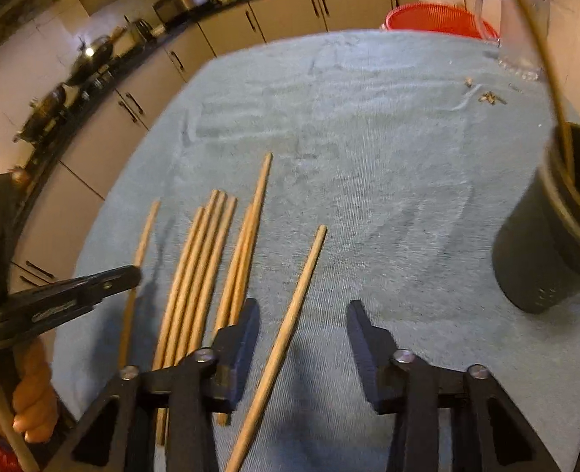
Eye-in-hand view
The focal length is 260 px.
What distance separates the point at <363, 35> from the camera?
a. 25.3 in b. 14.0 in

b. 14.0 in

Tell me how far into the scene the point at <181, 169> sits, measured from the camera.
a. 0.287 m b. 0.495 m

a. 0.287 m

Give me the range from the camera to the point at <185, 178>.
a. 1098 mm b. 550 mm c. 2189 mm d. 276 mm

d. 276 mm

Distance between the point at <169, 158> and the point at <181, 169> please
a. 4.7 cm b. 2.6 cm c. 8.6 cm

a. 4.7 cm

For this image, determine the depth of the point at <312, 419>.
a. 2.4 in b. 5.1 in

b. 5.1 in

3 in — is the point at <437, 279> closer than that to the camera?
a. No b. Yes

a. No

